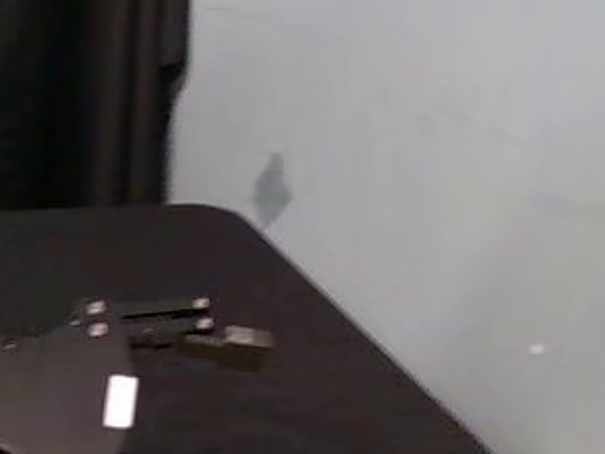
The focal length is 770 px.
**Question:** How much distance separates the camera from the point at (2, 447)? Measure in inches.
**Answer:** Maybe 9.6 in.

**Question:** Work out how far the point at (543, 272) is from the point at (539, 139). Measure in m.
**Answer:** Close to 0.078 m.

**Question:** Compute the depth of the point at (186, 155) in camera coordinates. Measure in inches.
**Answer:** 35.4 in, roughly.

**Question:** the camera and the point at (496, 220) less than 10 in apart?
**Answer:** no

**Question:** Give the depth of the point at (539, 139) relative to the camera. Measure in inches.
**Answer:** Somewhere near 18.0 in.

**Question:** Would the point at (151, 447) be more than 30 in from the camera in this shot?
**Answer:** no

